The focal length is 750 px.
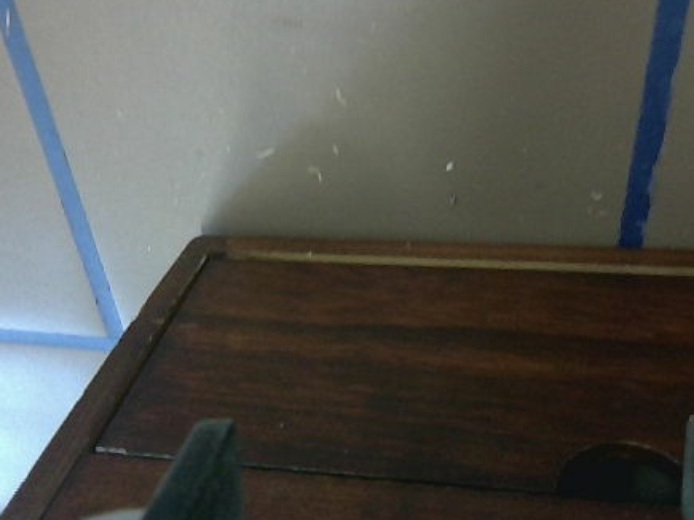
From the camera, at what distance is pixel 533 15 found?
0.793ft

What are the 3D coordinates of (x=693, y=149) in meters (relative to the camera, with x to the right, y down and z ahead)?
(0.123, -0.039, 0.256)

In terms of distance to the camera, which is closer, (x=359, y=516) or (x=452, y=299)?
(x=359, y=516)

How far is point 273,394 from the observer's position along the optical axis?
248 mm

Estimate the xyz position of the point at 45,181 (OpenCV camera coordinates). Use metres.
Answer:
(-0.130, -0.034, 0.335)

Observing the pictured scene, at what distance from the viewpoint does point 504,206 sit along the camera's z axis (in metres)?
0.29

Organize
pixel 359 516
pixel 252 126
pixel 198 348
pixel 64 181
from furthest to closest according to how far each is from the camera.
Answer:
pixel 64 181, pixel 252 126, pixel 198 348, pixel 359 516

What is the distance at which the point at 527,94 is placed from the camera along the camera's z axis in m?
0.26

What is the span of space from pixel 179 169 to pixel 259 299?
0.07 metres

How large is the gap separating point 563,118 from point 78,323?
0.26 metres

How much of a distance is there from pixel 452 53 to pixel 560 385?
11.9 cm

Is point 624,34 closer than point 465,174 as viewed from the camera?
Yes

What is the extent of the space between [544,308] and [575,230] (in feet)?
0.13

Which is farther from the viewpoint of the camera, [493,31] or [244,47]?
[244,47]

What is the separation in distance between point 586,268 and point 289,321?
4.47 inches

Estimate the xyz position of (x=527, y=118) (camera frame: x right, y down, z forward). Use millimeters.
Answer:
(65, -51, 264)

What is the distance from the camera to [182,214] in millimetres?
328

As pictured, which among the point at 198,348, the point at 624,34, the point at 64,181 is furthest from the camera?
the point at 64,181

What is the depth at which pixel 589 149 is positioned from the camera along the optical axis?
0.27 metres

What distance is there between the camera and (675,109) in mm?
249

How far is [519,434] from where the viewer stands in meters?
0.22

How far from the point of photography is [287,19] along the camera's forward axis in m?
0.26

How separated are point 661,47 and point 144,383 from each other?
206 mm
